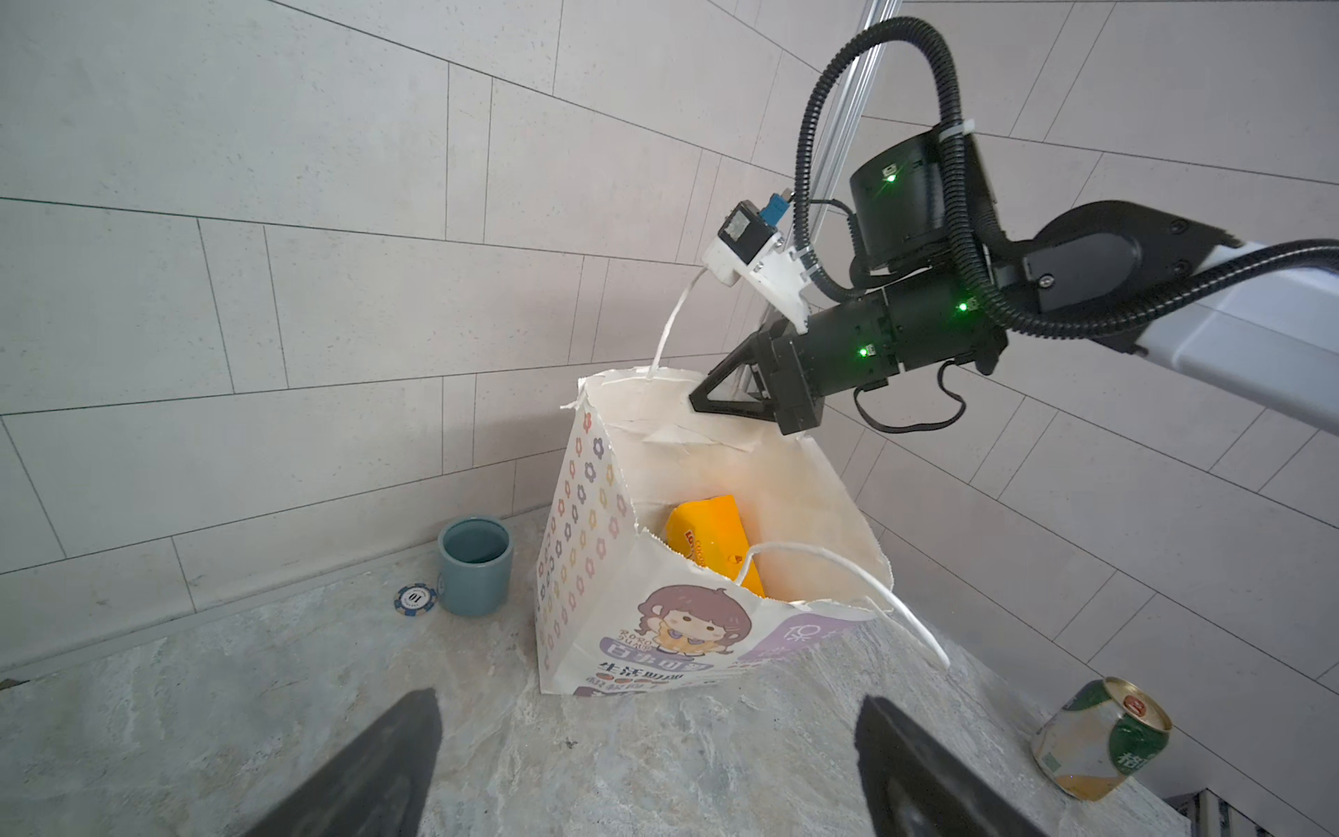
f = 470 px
For the chip versus the table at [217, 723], the deeper object is the chip.
Measured end to end, the can is approximately thirteen centimetres.
Between the paper bag and the can, the one lying at greater depth is the can.
The paper bag at [653, 653] and the table are thirty-five centimetres apart.
